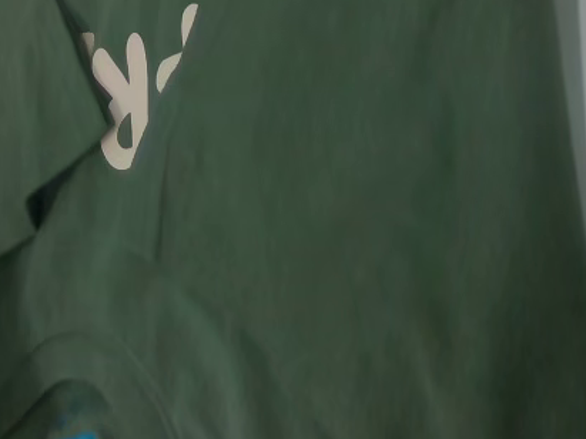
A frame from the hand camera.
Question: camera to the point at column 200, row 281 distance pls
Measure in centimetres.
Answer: 29.6 cm.

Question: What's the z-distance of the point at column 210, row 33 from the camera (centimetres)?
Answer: About 29.2 cm.

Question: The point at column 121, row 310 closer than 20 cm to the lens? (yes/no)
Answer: no

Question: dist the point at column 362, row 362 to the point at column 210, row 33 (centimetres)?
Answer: ~12.5 cm

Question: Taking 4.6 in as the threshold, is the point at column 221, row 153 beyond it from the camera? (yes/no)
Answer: yes

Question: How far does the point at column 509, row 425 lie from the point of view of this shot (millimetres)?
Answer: About 205 mm.

